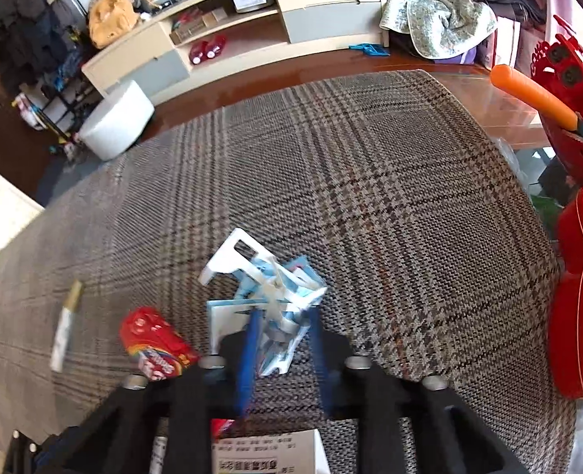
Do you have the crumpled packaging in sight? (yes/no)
Yes.
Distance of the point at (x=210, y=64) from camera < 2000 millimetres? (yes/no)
Yes.
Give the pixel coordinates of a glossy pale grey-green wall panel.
Not in the image.
